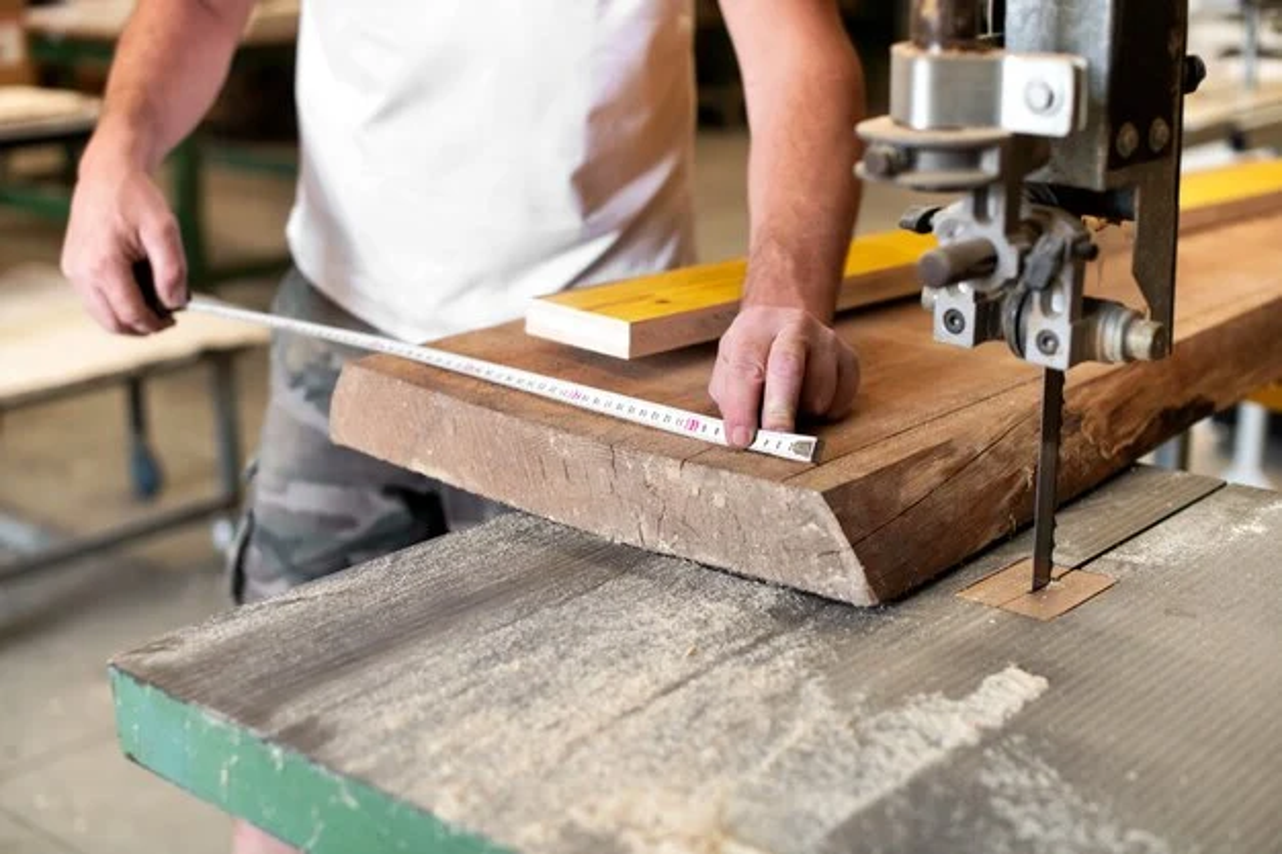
Depth to the yellow wooden strip at [719, 281], please. Give it in m. Number only.
2.2
How far away from the viewer does pixel [670, 498] sit? Give it in m. Number only.
1.9
What distance separates the wooden plank at [705, 302] from the camera? Give it in m. Number only.
2.2
Looking at this photo, what's the depth of the tape measure? Give it in m. Number only.
2.1
Compute the norm of the vector from the tape measure at [517, 377] to the wooden plank at [705, 302]. Give it in m. Number only.
0.2
am i right that pixel [517, 383] is further from camera than pixel [1039, 302]
(Y/N)
Y
What distance is pixel [879, 427] from the camera at? Give it in m. Number only.
2.0
How far does the yellow wooden strip at [719, 281] sit from pixel [517, 383]? Give it in m. Number only.
0.3
